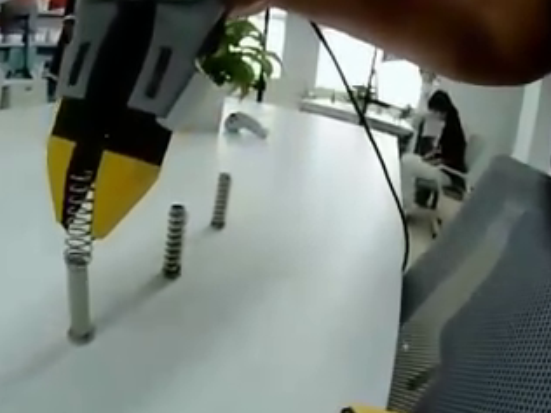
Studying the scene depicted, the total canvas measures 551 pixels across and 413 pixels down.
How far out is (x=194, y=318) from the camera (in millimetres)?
242

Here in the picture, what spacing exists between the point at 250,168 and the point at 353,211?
0.209m

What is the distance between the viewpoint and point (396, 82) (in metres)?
4.053

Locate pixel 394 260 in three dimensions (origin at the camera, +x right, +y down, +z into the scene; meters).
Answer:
(0.141, 0.059, 0.411)

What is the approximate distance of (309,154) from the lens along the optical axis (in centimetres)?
87.2

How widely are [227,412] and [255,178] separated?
1.463 feet

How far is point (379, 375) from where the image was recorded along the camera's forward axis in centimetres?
22.9

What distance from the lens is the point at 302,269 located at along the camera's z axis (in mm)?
342

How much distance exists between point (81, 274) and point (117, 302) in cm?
6.9

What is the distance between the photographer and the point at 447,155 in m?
3.252

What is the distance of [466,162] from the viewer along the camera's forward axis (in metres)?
3.316

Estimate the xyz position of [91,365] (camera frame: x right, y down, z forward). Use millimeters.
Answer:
(-101, 91, 176)

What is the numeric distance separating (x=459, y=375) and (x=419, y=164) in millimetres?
3280

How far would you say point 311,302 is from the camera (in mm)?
295

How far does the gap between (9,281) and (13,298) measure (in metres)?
0.024

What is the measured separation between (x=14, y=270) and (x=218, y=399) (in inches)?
7.57

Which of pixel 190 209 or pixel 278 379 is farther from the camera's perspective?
pixel 190 209

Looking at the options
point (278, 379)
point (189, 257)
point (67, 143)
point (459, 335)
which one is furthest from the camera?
point (189, 257)

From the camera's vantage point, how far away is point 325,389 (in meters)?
0.206

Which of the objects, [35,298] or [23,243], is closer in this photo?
[35,298]

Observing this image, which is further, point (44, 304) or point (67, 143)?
point (44, 304)

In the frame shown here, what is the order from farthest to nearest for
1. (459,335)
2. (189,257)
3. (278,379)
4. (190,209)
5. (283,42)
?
(283,42) → (190,209) → (189,257) → (459,335) → (278,379)

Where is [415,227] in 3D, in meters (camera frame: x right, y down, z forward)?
(1.291, 0.162, 3.183)
